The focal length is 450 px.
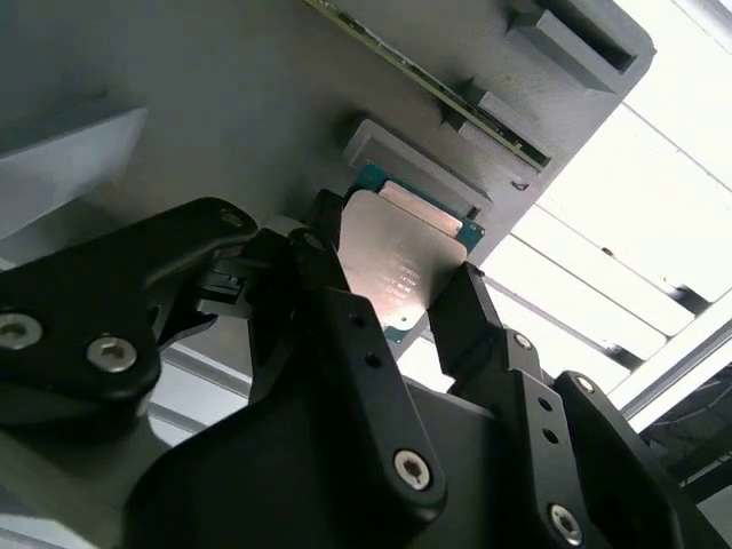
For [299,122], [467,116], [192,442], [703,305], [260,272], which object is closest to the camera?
[192,442]

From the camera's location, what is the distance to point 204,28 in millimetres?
150

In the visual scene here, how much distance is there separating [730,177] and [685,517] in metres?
0.16

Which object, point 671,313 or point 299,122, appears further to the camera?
point 671,313

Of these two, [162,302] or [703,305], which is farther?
[703,305]

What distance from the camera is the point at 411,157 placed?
158 millimetres

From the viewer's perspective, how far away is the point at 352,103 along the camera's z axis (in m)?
0.16

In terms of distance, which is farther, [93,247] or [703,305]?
[703,305]

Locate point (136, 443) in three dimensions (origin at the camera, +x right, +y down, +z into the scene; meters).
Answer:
(-0.031, 0.023, 0.061)

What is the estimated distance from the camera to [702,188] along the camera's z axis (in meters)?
0.18

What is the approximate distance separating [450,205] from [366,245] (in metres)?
0.04

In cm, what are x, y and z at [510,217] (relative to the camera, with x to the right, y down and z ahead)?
(5.8, -2.2, 18.0)

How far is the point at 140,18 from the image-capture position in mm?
148

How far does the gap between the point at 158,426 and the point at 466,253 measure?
0.20 meters

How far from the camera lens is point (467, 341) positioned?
0.425ft

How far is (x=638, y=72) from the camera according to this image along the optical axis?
0.13 m

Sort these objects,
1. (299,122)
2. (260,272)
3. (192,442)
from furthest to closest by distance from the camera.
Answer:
(299,122) > (260,272) > (192,442)

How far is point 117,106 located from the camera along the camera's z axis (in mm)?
155

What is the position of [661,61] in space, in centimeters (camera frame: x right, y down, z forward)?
(10.6, -7.5, 16.0)

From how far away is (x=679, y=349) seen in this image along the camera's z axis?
0.22 meters

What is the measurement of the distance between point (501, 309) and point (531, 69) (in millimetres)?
103

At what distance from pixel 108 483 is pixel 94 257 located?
38 millimetres

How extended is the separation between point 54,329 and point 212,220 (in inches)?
1.79
